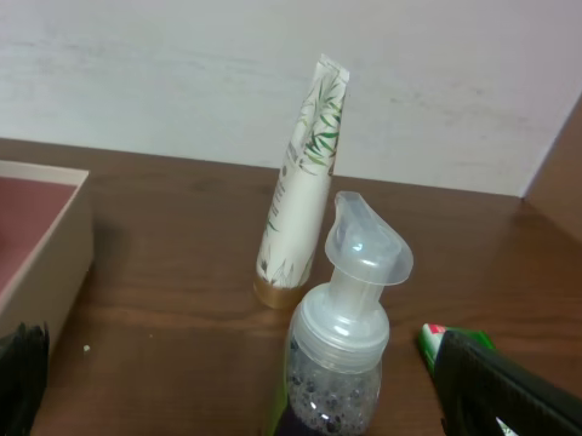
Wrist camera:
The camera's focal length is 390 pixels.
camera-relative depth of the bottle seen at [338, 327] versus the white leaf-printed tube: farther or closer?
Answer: closer
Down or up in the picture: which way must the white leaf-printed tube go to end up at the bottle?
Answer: down
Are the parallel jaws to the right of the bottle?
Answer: no
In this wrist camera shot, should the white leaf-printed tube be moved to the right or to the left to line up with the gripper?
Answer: left
